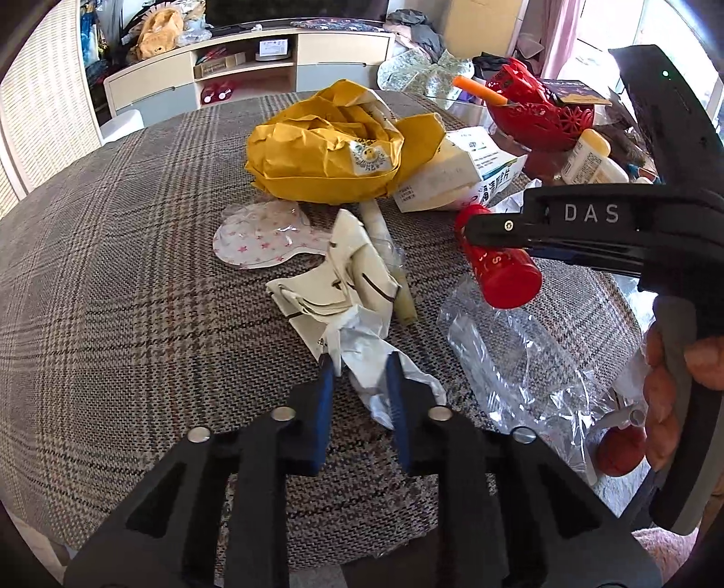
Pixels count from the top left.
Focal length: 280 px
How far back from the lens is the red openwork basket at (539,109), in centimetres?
~28 cm

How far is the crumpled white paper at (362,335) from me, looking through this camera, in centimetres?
~12 cm

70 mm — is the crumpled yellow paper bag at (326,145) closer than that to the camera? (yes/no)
no

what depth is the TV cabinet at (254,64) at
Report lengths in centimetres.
~97 cm

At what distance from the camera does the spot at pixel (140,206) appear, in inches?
~7 in

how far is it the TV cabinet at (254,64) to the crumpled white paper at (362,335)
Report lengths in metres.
~1.55 m

